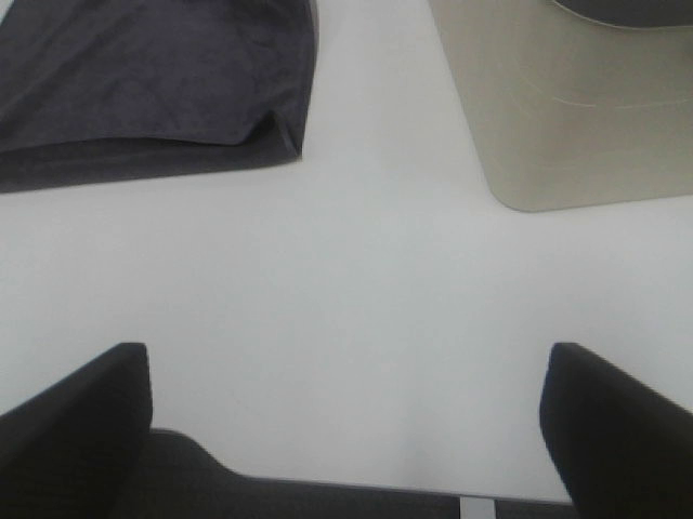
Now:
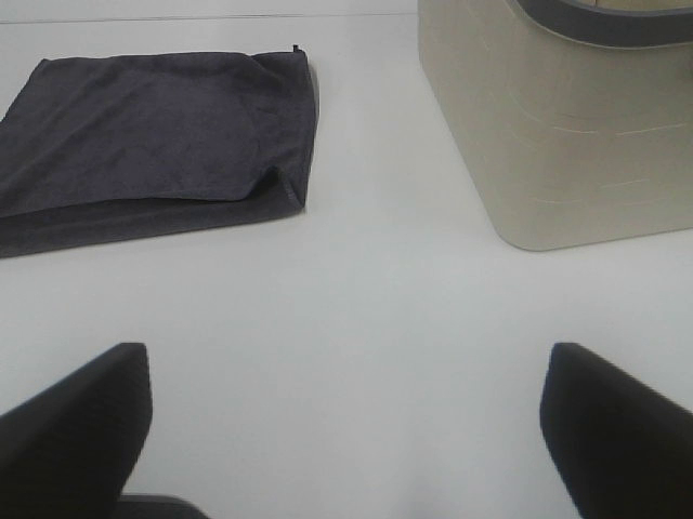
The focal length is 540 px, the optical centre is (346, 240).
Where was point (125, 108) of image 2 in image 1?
[118, 35]
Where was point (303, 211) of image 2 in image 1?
[300, 158]
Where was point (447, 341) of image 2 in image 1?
[433, 295]
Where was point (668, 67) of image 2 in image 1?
[673, 47]
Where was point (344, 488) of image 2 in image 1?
[329, 427]
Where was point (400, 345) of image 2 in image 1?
[387, 298]
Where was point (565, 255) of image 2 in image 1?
[554, 215]
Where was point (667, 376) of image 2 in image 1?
[636, 338]
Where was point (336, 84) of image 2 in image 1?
[337, 17]
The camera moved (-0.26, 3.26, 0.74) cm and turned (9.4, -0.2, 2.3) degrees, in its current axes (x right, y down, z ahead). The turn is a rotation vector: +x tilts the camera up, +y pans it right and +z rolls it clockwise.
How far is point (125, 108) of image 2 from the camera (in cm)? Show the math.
Match in image 1: (118, 35)
Lens distortion: small
Corrected for the turn = (118, 35) rotated by (-9.4, 0.2, -2.3) degrees = (124, 140)
Parallax in y = 140 - 108 = 32 px
Pixels from centre = 140 - 240 = -100 px
Depth = (focal length * move down - pixels from centre * move ahead) / parallax = (540 * 3.26 - (-100) * 0.74) / 32 = (1760.4 - (-74)) / 32 = 1834.4 / 32 = 57.3 cm
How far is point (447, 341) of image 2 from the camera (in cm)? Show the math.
Match in image 1: (433, 295)
Lens distortion: small
Corrected for the turn = (433, 295) rotated by (-9.4, 0.2, -2.3) degrees = (442, 383)
Parallax in y = 383 - 341 = 42 px
Pixels from centre = 383 - 240 = 143 px
Depth = (focal length * move down - pixels from centre * move ahead) / parallax = (540 * 3.26 - 143 * 0.74) / 42 = (1760.4 - 105.82) / 42 = 1654.58 / 42 = 39.4 cm
